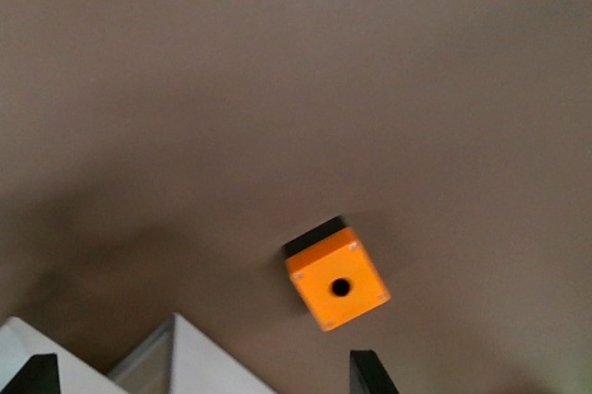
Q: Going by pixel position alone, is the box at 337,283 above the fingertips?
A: Yes.
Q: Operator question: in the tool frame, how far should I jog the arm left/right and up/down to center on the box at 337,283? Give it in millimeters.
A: The sideways and vertical offset from the gripper's axis to the box at 337,283 is 114 mm right and 82 mm down.
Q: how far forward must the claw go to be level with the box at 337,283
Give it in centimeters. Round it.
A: The axial distance from the jaws to the box at 337,283 is 32 cm.
